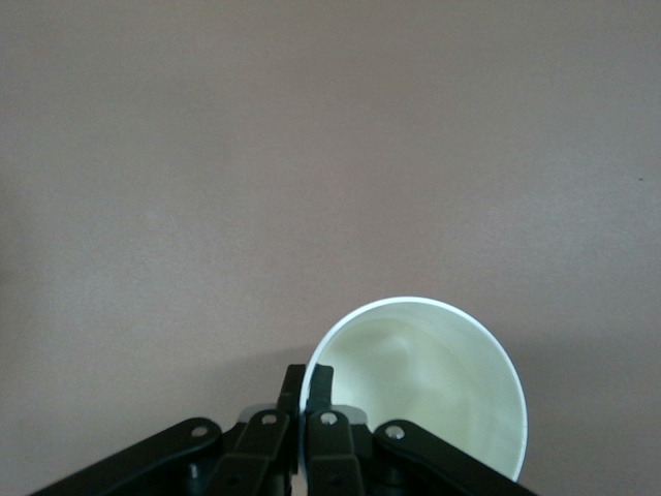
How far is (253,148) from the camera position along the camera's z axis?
11.08 inches

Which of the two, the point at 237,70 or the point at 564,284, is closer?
the point at 564,284

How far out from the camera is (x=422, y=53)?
0.967 ft

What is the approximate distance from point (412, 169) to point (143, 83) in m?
0.20

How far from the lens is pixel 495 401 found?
156mm

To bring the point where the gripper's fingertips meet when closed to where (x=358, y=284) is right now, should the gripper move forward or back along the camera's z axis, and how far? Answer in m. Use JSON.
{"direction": "forward", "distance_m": 0.101}

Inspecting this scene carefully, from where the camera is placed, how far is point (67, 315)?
26.1cm

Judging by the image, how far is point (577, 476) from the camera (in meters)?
0.25

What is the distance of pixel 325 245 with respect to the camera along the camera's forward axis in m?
0.27

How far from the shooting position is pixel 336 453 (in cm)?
9.8

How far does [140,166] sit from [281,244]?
0.11 meters

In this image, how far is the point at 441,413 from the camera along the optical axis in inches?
7.25

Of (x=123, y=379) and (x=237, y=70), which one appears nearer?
(x=123, y=379)

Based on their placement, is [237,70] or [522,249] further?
[237,70]

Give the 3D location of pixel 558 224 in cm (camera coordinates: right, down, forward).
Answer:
(15.4, -1.9, 27.3)

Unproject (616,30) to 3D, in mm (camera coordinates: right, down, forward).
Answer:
(212, -167, 299)

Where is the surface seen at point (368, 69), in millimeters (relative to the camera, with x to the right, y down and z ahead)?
(25, -134, 292)

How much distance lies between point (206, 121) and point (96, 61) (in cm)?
9.6

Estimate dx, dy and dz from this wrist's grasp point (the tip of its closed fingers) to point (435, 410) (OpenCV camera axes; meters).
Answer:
(0.058, 0.012, 0.024)

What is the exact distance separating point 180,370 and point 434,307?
0.18 meters

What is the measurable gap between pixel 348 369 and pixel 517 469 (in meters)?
0.09

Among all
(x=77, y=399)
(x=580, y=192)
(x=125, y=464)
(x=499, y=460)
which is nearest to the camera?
(x=125, y=464)

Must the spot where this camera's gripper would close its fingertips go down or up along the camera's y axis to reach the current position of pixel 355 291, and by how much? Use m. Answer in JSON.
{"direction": "up", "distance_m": 0.036}

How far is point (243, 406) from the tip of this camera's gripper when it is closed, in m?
0.10

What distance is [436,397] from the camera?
0.19 metres

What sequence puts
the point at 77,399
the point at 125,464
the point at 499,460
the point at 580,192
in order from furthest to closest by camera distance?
1. the point at 580,192
2. the point at 77,399
3. the point at 499,460
4. the point at 125,464

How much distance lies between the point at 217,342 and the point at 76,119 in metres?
0.19
